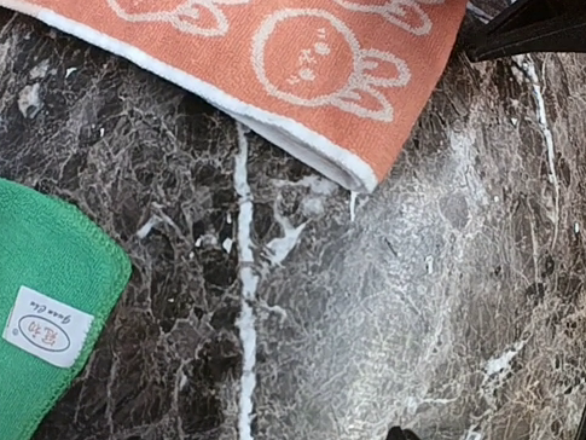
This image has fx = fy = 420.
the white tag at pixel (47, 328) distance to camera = 0.14 m
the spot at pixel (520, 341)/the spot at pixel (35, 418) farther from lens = The spot at pixel (520, 341)
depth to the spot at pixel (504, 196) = 0.19 m
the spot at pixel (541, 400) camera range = 0.18 m
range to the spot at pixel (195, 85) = 0.15 m
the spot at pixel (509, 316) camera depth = 0.18 m
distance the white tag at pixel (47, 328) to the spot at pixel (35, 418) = 0.04 m
